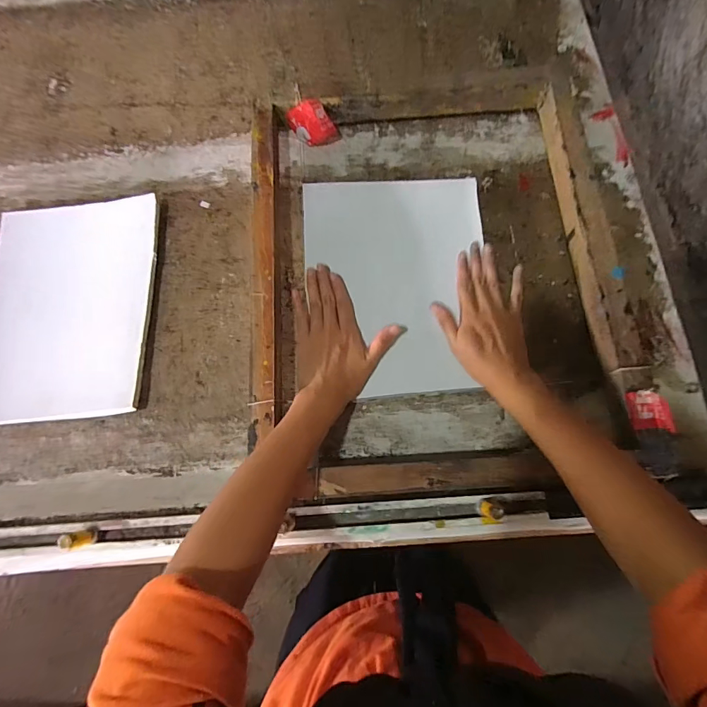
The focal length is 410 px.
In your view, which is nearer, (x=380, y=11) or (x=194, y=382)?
(x=194, y=382)

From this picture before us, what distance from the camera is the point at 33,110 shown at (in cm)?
58.9

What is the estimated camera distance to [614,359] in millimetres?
418

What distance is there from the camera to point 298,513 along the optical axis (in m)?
0.394

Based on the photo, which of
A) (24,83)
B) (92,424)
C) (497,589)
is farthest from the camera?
(497,589)

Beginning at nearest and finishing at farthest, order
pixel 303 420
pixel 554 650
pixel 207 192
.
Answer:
pixel 303 420 < pixel 207 192 < pixel 554 650

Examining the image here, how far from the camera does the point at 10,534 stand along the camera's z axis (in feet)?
1.316

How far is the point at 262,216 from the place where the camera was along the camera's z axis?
0.481 meters

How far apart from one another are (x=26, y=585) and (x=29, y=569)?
1.140 metres

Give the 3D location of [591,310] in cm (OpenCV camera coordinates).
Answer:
(26.0, -4.7, 45.0)

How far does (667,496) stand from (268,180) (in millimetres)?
490

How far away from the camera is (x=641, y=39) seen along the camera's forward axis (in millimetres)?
1483

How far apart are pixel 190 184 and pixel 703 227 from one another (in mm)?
1543

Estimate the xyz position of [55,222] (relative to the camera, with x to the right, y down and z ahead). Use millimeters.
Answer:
(-380, -167, 525)

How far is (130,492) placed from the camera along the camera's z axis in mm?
442

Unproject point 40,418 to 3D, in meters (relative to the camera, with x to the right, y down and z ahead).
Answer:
(-0.341, 0.071, 0.448)

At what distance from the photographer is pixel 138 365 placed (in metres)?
0.458

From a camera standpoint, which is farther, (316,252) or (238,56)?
(238,56)

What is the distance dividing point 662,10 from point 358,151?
62.38 inches

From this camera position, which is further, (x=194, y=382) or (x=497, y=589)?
(x=497, y=589)

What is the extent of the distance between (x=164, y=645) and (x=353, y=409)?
27.8cm

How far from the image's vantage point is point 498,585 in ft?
3.991

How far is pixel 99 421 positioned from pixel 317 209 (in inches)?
13.88
